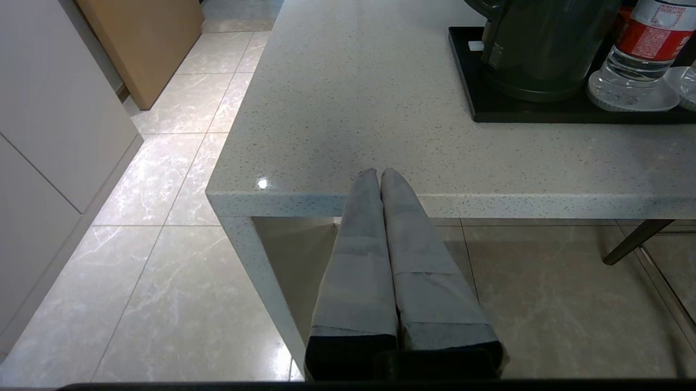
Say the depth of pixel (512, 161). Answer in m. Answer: 0.41 metres
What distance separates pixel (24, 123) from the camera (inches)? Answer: 53 inches
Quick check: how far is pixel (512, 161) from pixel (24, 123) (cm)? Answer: 171 centimetres
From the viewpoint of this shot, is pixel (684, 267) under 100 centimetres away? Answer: no
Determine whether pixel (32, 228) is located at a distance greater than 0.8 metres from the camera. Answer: yes
